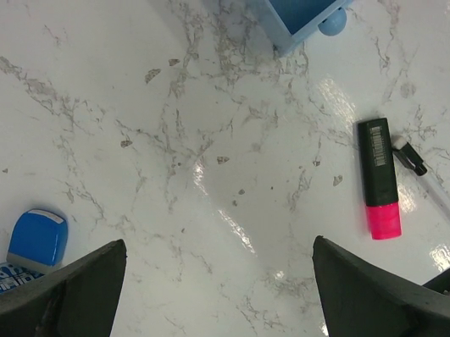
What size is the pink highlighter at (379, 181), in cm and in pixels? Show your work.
Physical span ≈ 10.4 cm
Endpoints: (373, 120), (385, 238)
Span in the image = √((385 - 373)² + (238 - 120)²) = 119 px
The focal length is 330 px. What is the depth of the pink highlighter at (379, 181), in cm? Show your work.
Depth = focal length · physical span / span in the image = 330 · 10.4 / 119 = 28.8 cm
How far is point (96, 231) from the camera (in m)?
0.312
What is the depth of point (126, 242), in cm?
31.4
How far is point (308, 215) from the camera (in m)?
0.305
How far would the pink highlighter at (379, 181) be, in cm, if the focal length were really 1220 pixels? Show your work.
Depth = focal length · physical span / span in the image = 1220 · 10.4 / 119 = 106.6 cm
